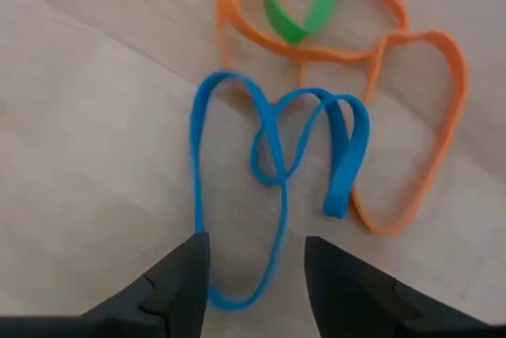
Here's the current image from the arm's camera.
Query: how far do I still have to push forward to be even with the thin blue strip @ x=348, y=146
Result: 0.014 metres
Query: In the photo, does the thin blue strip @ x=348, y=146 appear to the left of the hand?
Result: No
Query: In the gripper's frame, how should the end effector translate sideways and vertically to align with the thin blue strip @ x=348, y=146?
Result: 0.029 metres to the right, 0.030 metres up
